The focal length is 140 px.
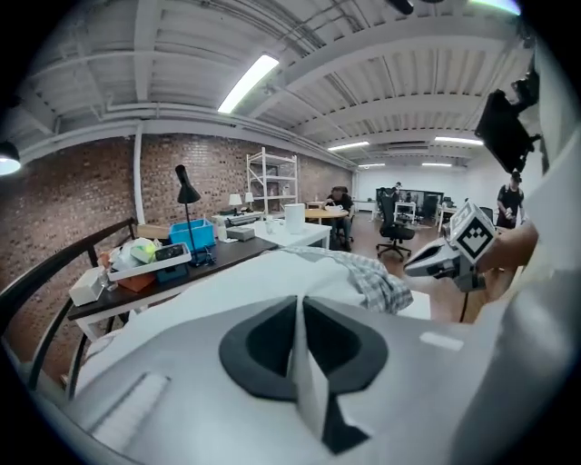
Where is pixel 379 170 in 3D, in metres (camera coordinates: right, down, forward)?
(3.772, -2.619, 5.336)

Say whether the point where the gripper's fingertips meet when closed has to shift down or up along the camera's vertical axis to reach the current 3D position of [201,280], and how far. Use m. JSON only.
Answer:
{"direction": "down", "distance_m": 0.185}

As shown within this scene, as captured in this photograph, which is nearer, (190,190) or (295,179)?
(190,190)

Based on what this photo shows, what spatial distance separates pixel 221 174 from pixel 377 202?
582.1cm

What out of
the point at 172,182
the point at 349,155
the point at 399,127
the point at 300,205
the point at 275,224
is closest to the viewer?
the point at 300,205

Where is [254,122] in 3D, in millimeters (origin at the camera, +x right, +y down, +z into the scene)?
(-785, -2094, 2249)

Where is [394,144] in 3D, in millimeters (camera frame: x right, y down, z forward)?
(3486, -2937, 3745)

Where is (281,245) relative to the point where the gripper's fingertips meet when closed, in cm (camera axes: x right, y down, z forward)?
(-8.9, 5.4, 75.0)

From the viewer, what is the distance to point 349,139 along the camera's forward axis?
3.90m

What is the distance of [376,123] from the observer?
9.058ft

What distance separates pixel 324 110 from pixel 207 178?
2921 millimetres

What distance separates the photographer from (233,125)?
7.956 ft

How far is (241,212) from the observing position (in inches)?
98.10

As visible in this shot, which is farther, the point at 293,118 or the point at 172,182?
the point at 293,118

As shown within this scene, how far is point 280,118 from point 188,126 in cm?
207.5

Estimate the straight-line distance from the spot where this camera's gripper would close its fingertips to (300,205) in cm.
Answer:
98.2

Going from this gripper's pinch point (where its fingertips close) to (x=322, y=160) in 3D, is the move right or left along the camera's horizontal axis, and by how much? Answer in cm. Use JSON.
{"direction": "right", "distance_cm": 106.5}

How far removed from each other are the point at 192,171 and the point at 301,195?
119.95 inches

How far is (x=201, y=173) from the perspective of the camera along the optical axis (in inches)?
86.36

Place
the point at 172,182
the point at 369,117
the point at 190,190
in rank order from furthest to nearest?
1. the point at 369,117
2. the point at 172,182
3. the point at 190,190

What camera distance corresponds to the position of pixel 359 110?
2.20 meters

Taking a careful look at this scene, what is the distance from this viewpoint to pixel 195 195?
0.65 metres

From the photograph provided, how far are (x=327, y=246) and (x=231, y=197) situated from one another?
5.539ft

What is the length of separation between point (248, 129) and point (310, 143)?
186.0cm

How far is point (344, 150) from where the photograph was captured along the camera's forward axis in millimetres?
4865

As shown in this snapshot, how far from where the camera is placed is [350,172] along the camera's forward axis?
6.73 metres

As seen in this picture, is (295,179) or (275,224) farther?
(295,179)
